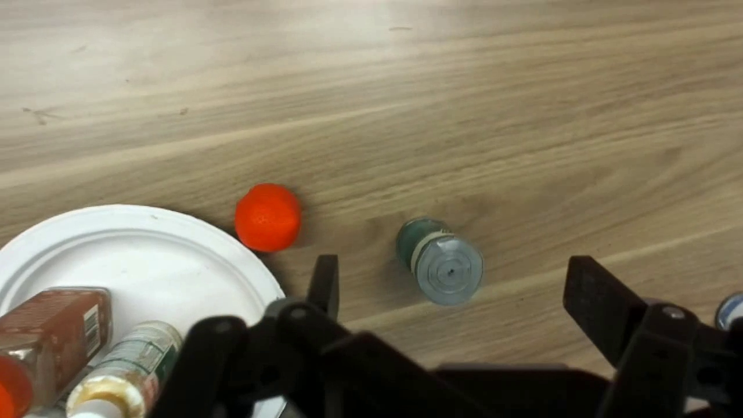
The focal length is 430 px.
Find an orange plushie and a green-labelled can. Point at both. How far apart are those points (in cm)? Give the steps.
Orange plushie: pixel (269, 211), depth ~ 26.7 cm
Green-labelled can: pixel (439, 257), depth ~ 26.4 cm
Difference across the image ~ 11.0 cm
Depth difference = 26.7 - 26.4 = 0.3 cm
Distance = sqrt(difference across the image**2 + depth difference**2) = sqrt(11.0**2 + 0.3**2) = 11.0 cm
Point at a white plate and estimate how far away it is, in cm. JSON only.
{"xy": [181, 274], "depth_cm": 30.7}
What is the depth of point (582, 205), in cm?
34.2
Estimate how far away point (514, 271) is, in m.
0.345
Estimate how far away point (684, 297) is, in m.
0.372
